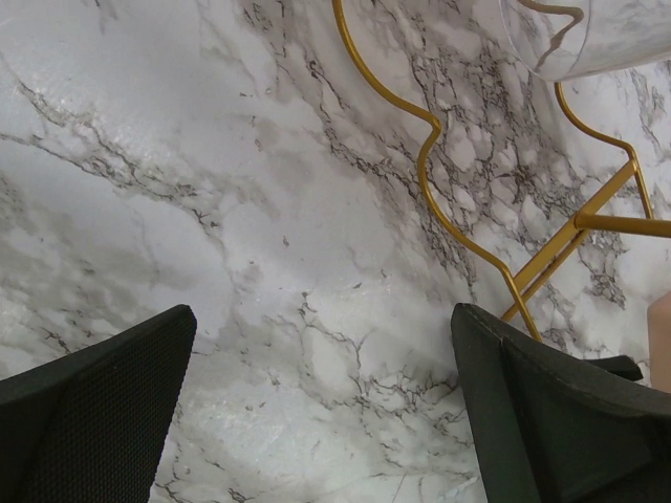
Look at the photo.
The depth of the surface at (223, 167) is 23 cm.
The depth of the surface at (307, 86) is 25 cm.
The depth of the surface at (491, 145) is 32 cm.
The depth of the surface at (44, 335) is 20 cm.
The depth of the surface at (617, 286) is 42 cm.
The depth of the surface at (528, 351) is 10 cm.
